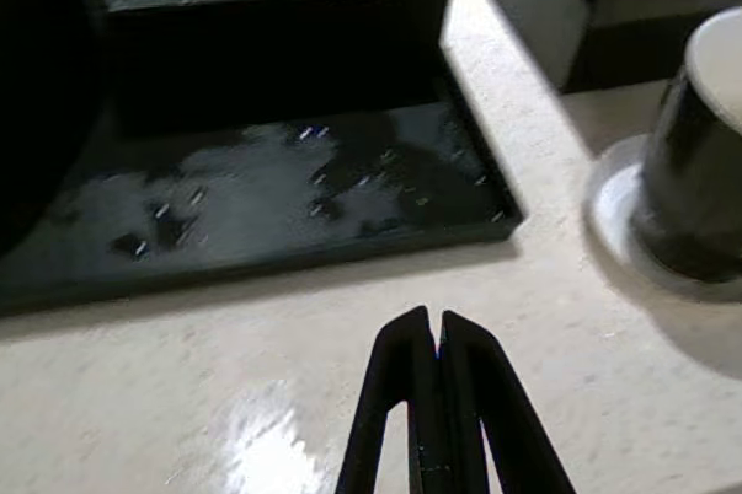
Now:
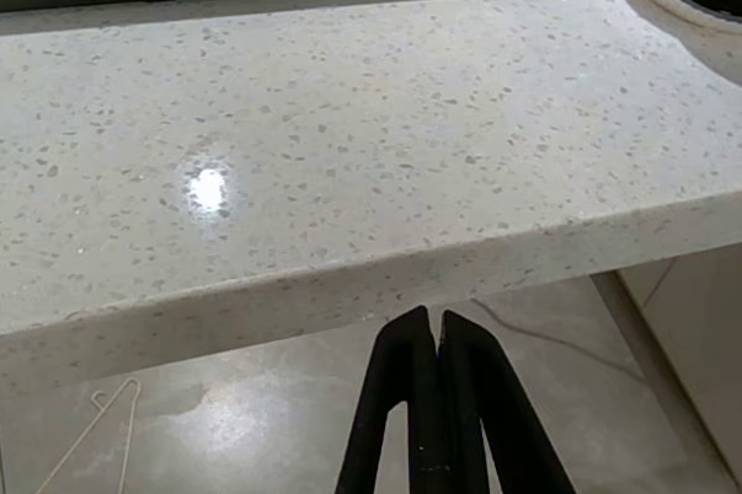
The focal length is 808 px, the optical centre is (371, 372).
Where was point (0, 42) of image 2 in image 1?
out of view
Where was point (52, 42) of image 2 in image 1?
[41, 351]
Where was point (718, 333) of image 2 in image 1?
hidden
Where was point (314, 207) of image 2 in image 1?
out of view
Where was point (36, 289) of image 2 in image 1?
out of view
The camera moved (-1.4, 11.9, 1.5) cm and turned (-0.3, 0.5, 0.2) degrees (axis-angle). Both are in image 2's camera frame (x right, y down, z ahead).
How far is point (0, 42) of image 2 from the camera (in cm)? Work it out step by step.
Match in image 1: out of view, so can't triangulate
Estimated depth ≈ 31.1 cm
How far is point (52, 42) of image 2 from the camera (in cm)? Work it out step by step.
Match in image 1: (41, 351)
Lens distortion: small
With the camera's turn undone = (41, 351) rotated by (0.3, -0.5, -0.2) degrees = (33, 348)
Shift in y = 348 − 42 = 306 px
Pixels from centre = 348 − 372 = -24 px
Depth = (focal length × move down − pixels from centre × move ahead) / shift = (808 × 11.9 − (-24) × 1.5) / 306 = (9615.2 − (-36)) / 306 = 9651.2 / 306 = 31.5 cm
